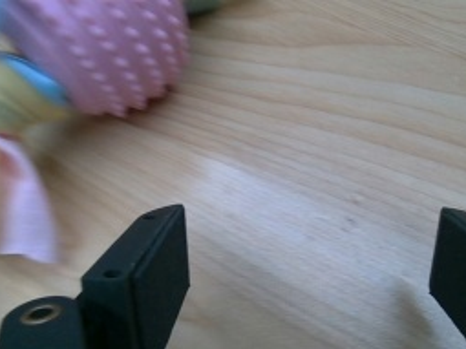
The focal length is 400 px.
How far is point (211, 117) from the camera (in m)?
0.147
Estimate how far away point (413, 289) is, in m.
0.113
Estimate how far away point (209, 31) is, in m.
0.170
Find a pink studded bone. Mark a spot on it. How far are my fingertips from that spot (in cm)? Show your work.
Where the fingertips would meet: pixel (308, 242), depth ≈ 11.2 cm
Pink studded bone: pixel (106, 44), depth ≈ 11.2 cm
Ahead = object depth - fingertip depth = 11.2 - 11.2 = 0.0 cm
Right of the fingertips ≈ -5.7 cm
Down from the fingertips ≈ -5.6 cm
Total distance = √(ahead² + right² + down²) = √(0.0² + (-5.7)² + (-5.6)²) = 8.0 cm
